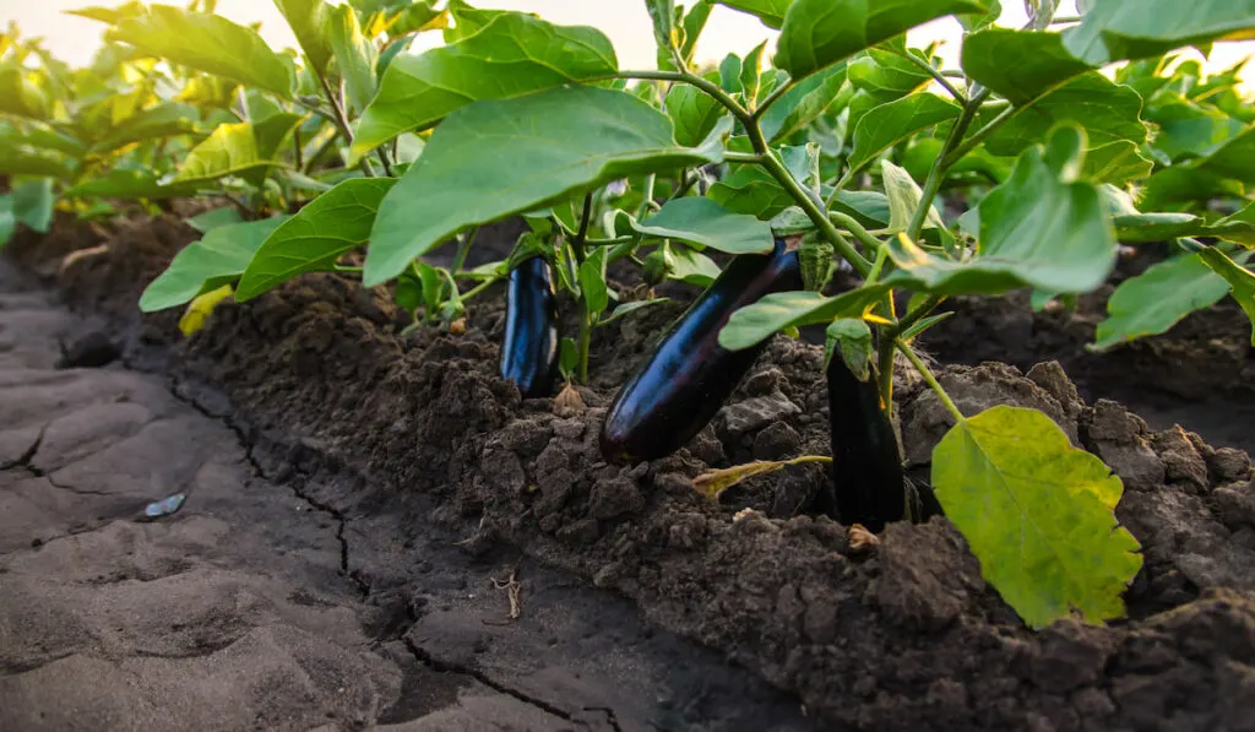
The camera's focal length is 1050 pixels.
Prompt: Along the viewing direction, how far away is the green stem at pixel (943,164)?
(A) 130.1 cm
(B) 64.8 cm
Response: (B)

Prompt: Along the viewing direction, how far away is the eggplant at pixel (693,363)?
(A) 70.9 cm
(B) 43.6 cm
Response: (A)

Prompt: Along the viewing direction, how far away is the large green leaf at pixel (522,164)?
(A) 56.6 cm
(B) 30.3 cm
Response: (A)

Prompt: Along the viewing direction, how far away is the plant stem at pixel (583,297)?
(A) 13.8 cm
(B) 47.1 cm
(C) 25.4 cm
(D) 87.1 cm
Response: (D)

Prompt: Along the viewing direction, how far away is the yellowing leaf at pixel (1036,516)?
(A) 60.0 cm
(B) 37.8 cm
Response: (A)

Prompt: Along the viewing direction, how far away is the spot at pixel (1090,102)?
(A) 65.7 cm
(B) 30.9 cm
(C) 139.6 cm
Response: (A)

